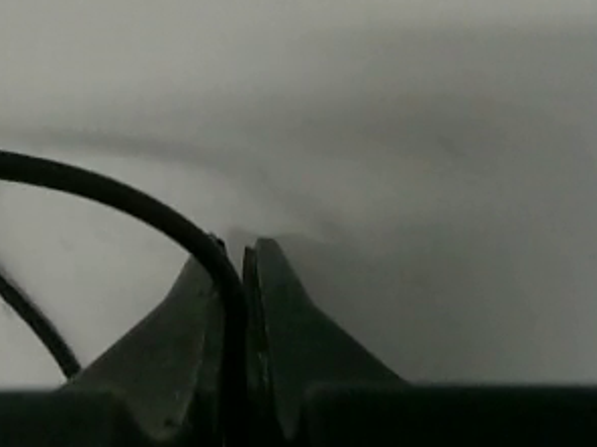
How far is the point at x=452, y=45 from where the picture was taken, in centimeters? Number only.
14.3
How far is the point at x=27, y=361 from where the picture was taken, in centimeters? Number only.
18.0
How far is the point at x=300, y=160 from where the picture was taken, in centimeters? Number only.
15.4
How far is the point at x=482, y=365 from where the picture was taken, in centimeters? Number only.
14.0
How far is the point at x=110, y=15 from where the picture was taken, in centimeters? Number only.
17.3
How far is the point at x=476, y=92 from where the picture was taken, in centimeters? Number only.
14.1
